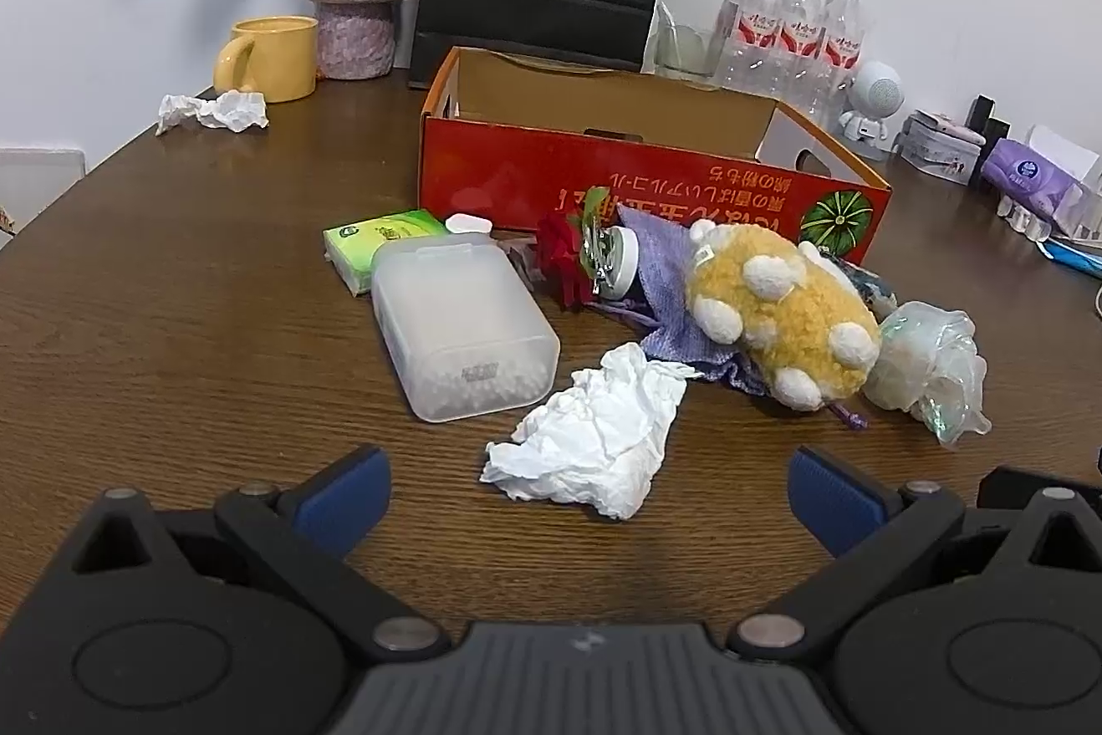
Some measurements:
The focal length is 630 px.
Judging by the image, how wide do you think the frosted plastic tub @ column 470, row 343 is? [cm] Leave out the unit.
6.8
